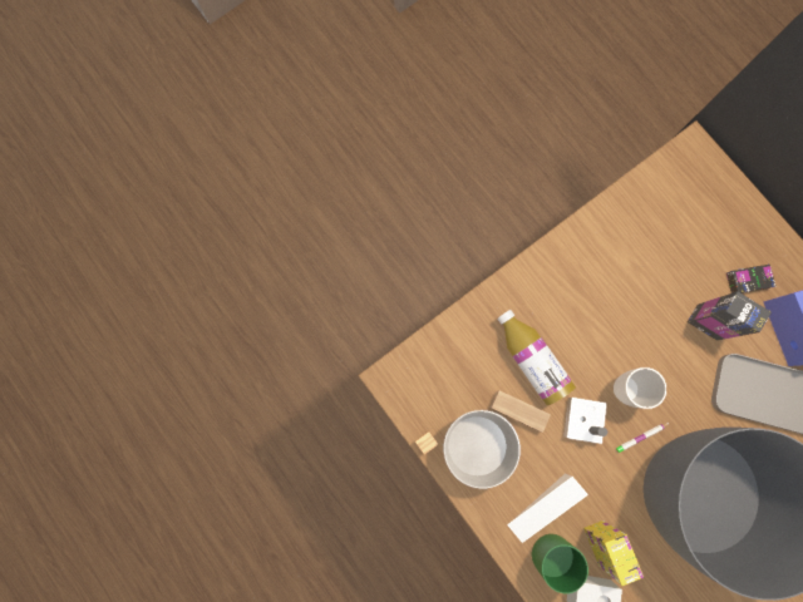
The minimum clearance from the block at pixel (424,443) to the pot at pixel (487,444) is 1 cm.
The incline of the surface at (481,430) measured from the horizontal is 0 deg.
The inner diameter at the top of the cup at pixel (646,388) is 7 cm.
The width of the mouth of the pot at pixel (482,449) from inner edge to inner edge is 13 cm.
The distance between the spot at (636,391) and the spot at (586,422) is 12 cm.
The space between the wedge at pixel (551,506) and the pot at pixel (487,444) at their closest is 8 cm.
